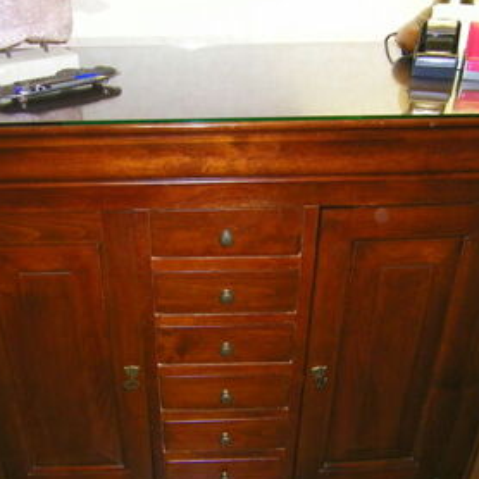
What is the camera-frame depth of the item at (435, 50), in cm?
122.2
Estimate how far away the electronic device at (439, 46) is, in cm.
122.2
